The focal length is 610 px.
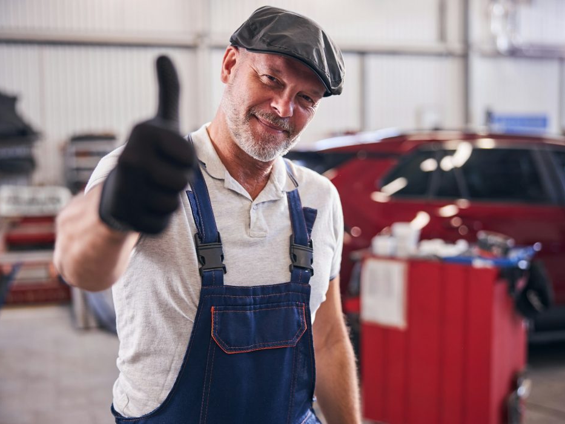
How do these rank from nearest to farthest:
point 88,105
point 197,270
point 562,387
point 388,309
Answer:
1. point 197,270
2. point 388,309
3. point 562,387
4. point 88,105

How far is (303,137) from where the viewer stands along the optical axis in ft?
33.7

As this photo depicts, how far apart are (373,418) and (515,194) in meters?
1.87

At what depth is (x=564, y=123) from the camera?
11738mm

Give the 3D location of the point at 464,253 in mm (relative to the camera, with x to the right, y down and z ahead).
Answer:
(963, 219, 3220)

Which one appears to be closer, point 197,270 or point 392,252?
point 197,270

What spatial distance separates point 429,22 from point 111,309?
8165mm

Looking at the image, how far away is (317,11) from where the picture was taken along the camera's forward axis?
1021 centimetres

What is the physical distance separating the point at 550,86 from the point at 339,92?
11613mm

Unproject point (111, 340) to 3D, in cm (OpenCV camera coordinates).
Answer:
(-150, 113, 533)

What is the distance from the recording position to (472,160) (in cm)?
428

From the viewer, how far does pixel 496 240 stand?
10.6 ft

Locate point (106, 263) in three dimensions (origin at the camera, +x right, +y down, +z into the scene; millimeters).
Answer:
(-277, 80, 957)

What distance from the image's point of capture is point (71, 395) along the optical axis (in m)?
3.97

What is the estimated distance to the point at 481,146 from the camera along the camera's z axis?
171 inches

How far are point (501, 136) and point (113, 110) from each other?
6.34 metres

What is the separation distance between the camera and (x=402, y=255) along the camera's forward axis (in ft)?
10.9

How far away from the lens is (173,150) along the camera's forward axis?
75 centimetres

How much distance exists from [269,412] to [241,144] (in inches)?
23.3

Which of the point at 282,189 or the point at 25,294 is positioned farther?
the point at 25,294

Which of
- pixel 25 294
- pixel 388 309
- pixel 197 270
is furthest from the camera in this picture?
pixel 25 294

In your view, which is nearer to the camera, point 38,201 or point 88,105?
point 38,201

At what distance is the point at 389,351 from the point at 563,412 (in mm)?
1159
